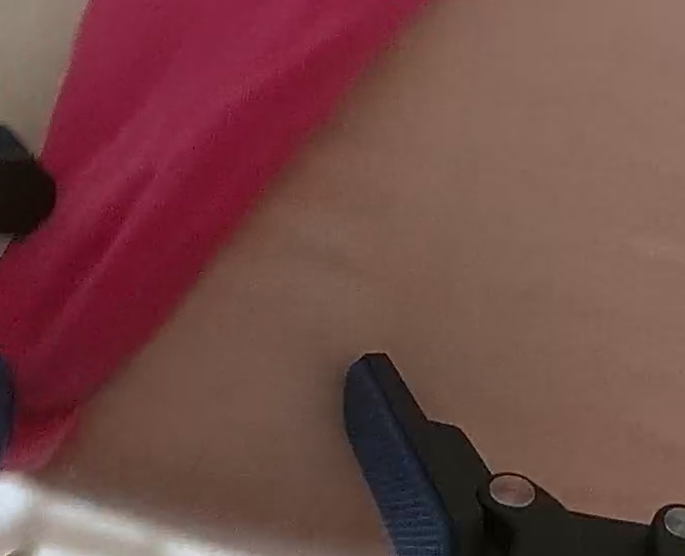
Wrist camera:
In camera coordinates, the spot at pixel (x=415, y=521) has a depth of 9.7 centimetres.
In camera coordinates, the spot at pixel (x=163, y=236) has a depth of 14.8 centimetres.
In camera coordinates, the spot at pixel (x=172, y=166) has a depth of 14.9 centimetres.
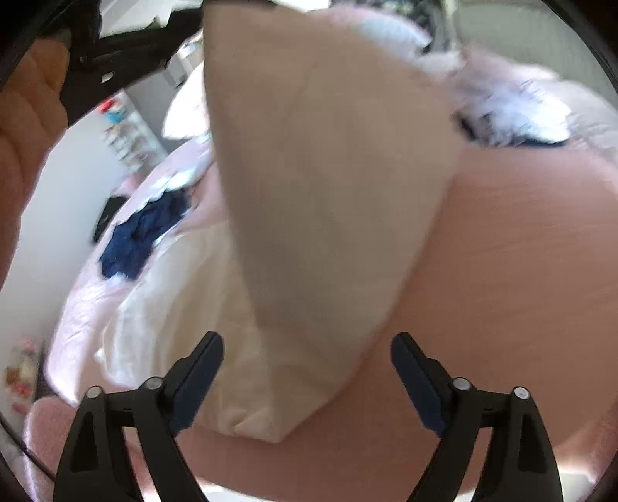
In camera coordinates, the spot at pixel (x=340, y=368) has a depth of 11.9 centimetres.
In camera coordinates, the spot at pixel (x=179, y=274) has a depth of 22.2 centimetres.
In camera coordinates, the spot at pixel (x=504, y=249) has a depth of 11.8 centimetres.
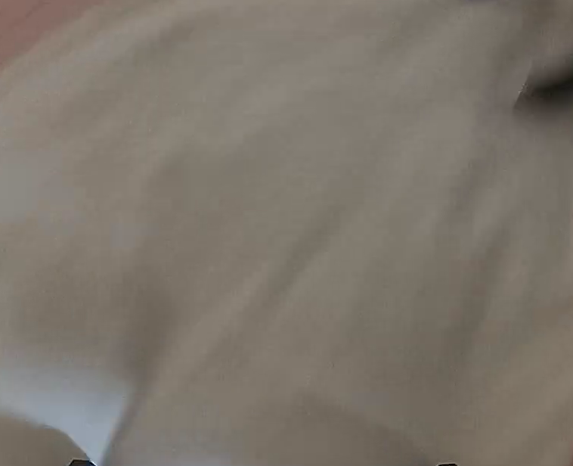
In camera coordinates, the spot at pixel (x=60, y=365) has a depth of 11.2 centimetres.
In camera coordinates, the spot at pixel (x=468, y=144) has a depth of 15.0 centimetres.
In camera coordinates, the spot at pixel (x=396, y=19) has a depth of 18.7 centimetres.
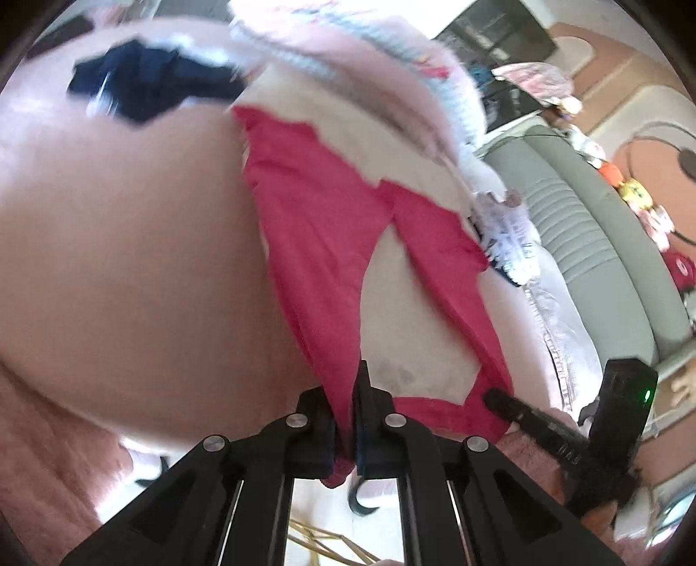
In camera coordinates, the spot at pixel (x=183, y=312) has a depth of 13.7 centimetres.
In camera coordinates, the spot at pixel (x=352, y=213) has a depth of 26.7 centimetres.
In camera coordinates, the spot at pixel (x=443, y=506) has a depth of 4.3 centimetres.
